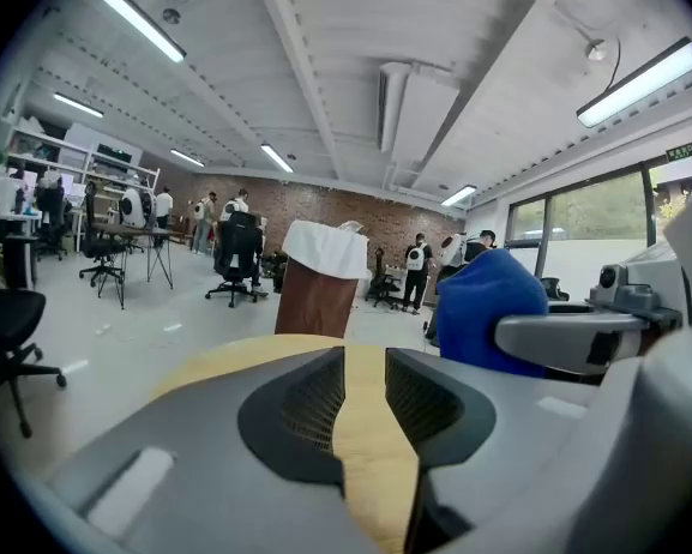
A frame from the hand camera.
**Along the viewing direction, how far away is the spot at pixel (480, 202)? Roughly is fine.**
3.1 metres or so.

**How far back from the lens is the spot at pixel (459, 151)? Roughly is fine.**
2.1 metres or so.

**farther from camera: the spot at pixel (428, 341) or the spot at pixel (411, 314)?**
The spot at pixel (411, 314) is farther.

**Depth reading at the spot at pixel (492, 162)? Roughly is fine.**
The camera is 2.0 metres from the spot at pixel (492, 162).

**Tell me if the spot at pixel (505, 348) is nearer to the camera than 0.03 metres.**
no

**Say the depth of the spot at pixel (456, 143). Roughly is fine.**
Roughly 1.9 metres.

**How far are the spot at pixel (459, 151) and the spot at pixel (492, 162) from each other? Roughly is fine.**
The distance is about 0.6 metres.

